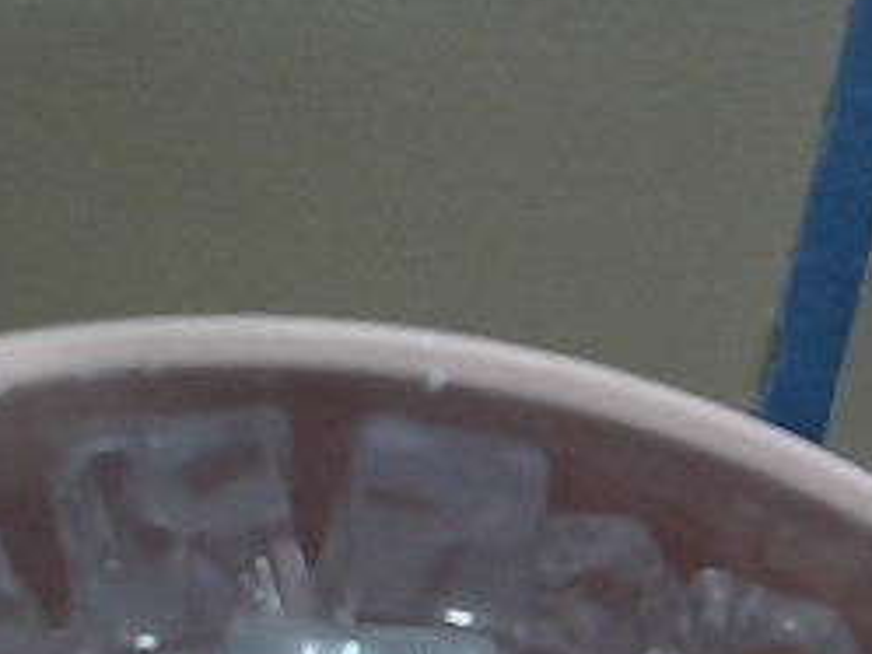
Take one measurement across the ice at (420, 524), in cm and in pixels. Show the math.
Physical span ≈ 2.0 cm
Endpoints: (334, 512), (535, 542)
Span in the image = √((535 - 334)² + (542 - 512)²) = 203 px
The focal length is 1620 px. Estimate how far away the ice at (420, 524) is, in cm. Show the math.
Depth = focal length × physical span / span in the image = 1620 × 2.0 / 203 = 16.0 cm
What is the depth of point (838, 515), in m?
0.125
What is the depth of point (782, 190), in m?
0.216
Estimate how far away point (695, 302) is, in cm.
21.7
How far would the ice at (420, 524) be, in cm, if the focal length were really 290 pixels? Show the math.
Depth = focal length × physical span / span in the image = 290 × 2.0 / 203 = 2.9 cm
